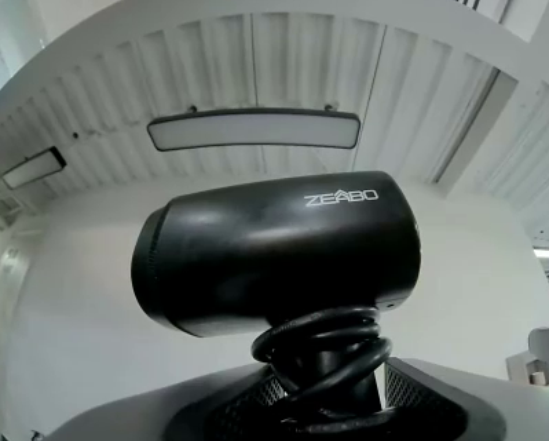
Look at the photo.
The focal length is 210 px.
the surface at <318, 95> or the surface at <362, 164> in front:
The surface at <318, 95>
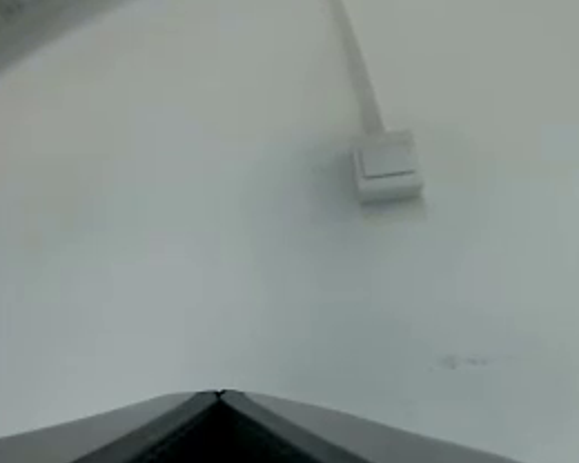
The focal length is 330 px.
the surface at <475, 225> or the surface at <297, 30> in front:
The surface at <475, 225>
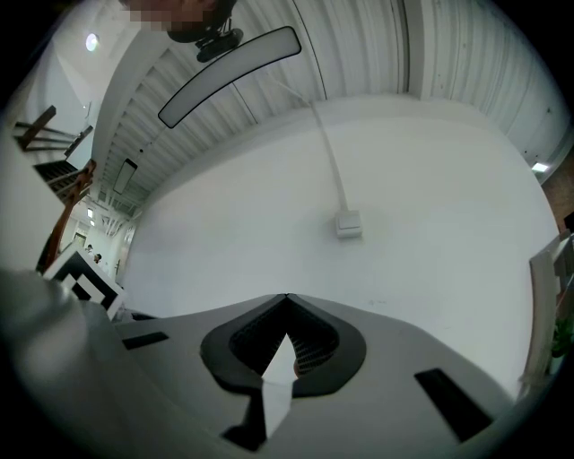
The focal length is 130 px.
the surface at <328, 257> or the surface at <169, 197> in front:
The surface at <328, 257>
